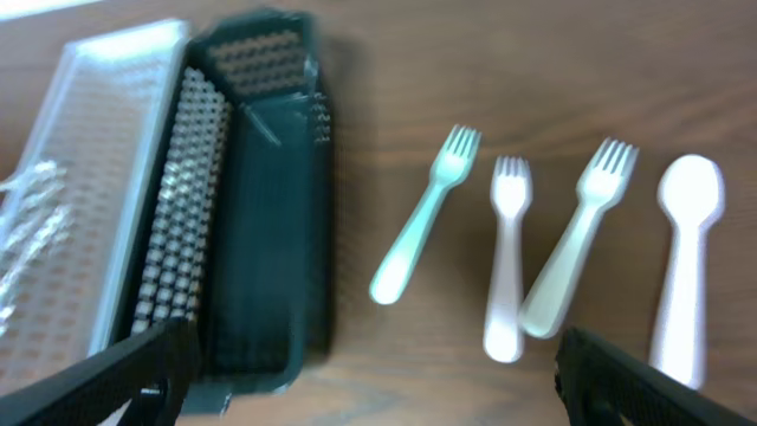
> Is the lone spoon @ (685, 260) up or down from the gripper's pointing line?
down
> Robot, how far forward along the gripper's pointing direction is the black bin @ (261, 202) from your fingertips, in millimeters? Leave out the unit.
245
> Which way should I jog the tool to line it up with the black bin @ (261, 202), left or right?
left
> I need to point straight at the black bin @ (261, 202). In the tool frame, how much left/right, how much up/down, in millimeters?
left 104; down 66
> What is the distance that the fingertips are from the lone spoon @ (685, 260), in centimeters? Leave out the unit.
26.5
